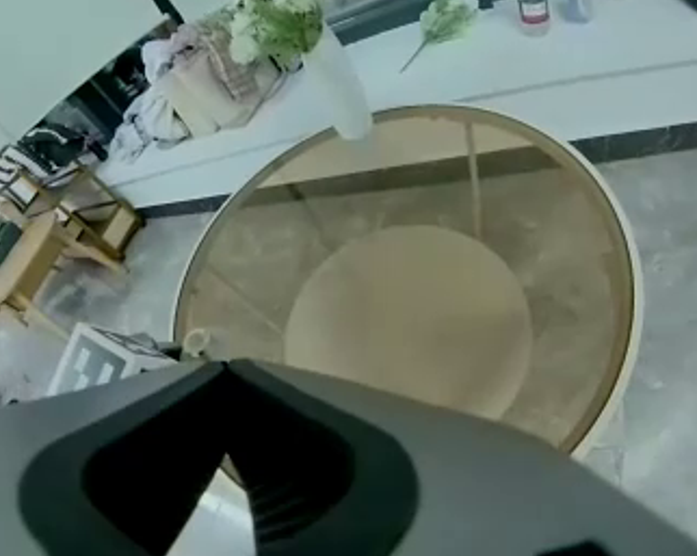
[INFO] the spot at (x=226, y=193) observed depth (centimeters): 121.8
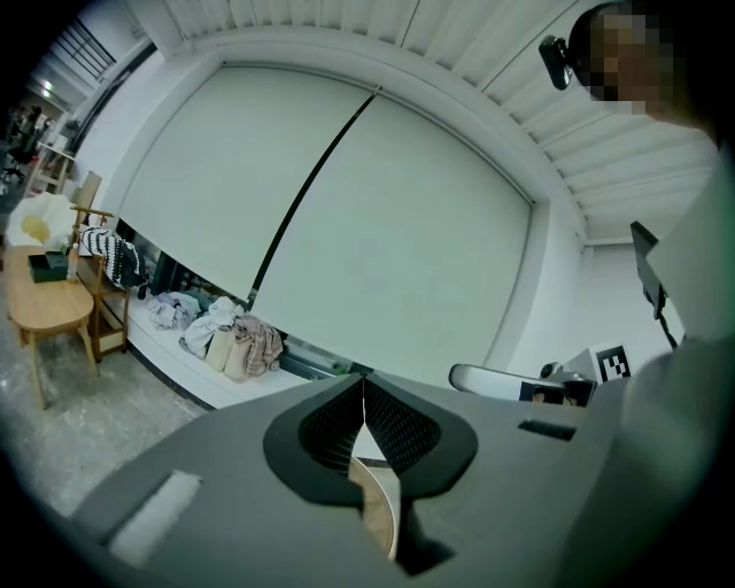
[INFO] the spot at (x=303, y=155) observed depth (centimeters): 90.2
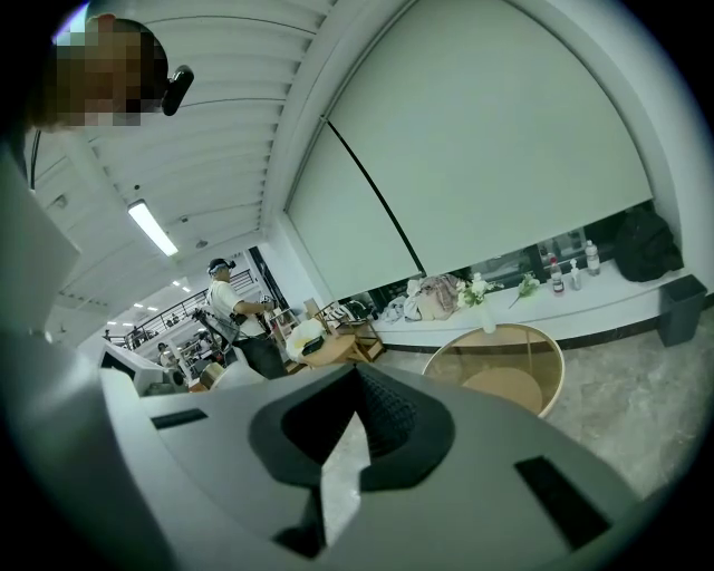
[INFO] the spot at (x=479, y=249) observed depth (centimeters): 100.8
